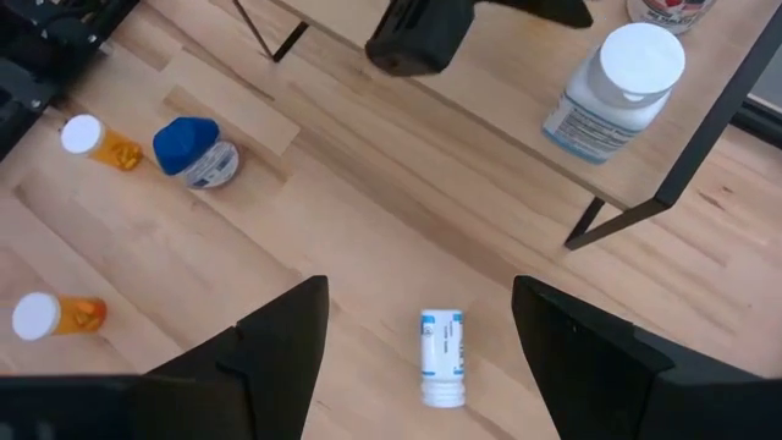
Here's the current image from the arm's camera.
wrist-cam fingertip alignment to the white bottle (cm; positive means right and up): (+3.7, -17.4)
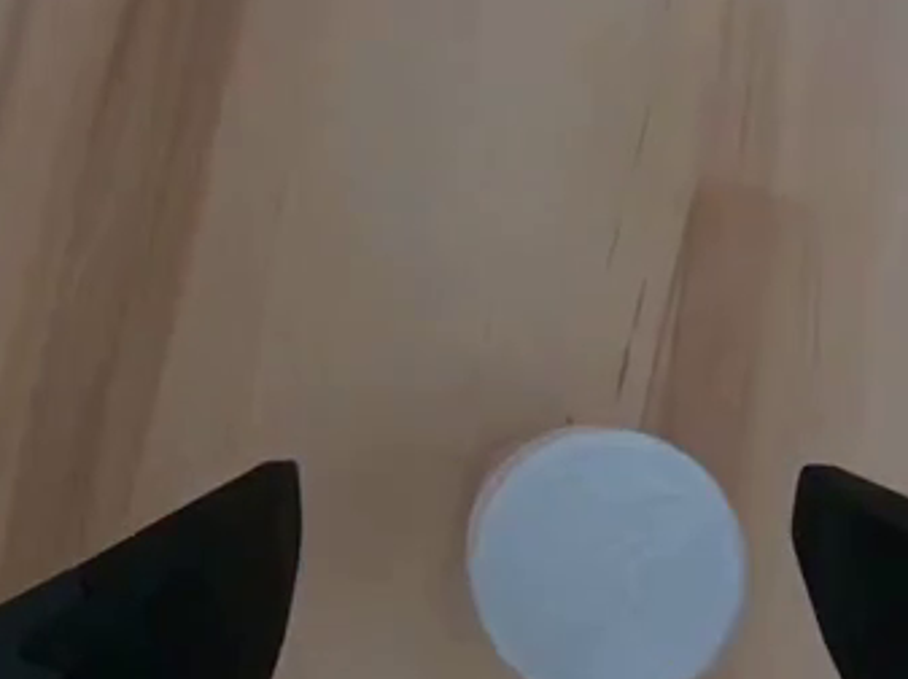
wrist-cam fingertip alignment to the white cap (cm; use signs: + is right and up): (+0.7, -1.1)
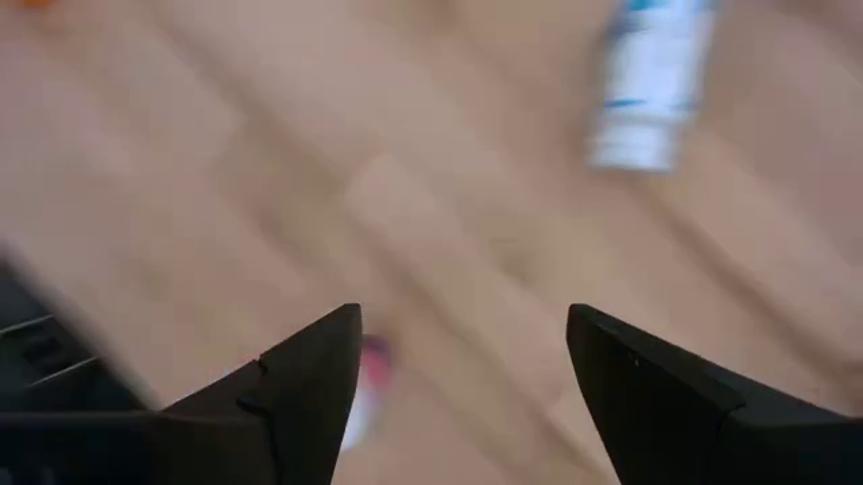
wrist-cam fingertip alignment to the white bottle at 647,78 (cm; use signs: + is right and up): (+9.2, +5.7)
